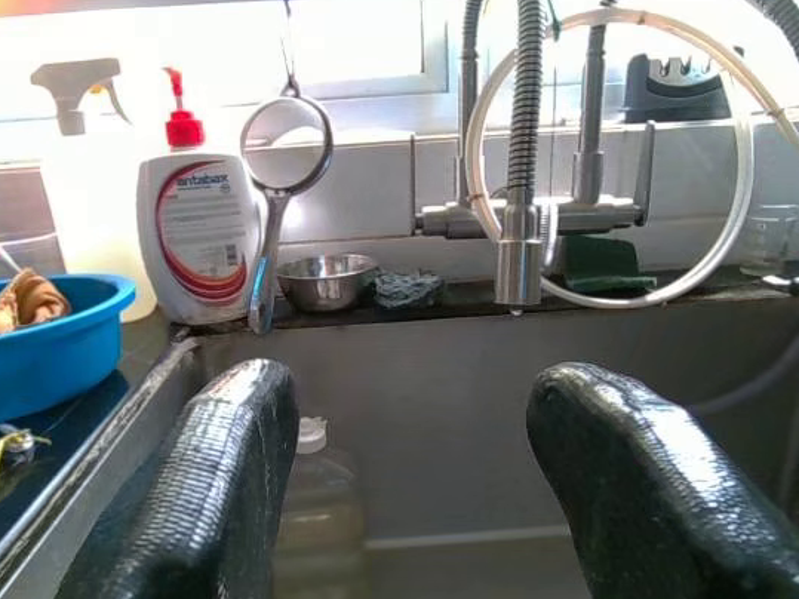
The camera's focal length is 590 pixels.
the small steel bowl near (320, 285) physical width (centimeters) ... 7.4
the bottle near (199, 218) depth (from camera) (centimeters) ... 44.7
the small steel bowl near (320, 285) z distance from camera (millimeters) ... 467
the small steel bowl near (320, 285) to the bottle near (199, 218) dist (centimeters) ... 10.5
